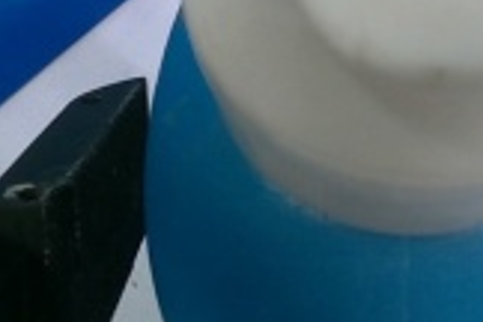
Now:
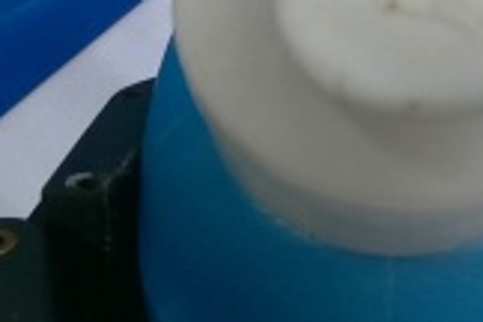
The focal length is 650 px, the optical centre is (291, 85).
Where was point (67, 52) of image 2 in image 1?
[71, 35]
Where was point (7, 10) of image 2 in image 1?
out of view
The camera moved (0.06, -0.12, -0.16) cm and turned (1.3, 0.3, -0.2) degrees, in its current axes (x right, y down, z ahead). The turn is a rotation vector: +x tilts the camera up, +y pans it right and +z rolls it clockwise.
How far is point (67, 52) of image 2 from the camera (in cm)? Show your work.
Same point in image 1: (71, 35)
Lens distortion: small
With the camera's turn undone = (71, 35) rotated by (-1.3, -0.3, 0.2) degrees = (68, 49)
Parallax in y = 49 - 52 = -3 px, too small to triangulate
Depth by eye ≈ 26.0 cm
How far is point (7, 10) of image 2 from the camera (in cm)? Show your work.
Same point in image 1: out of view, so can't triangulate
Depth by eye ≈ 22.1 cm
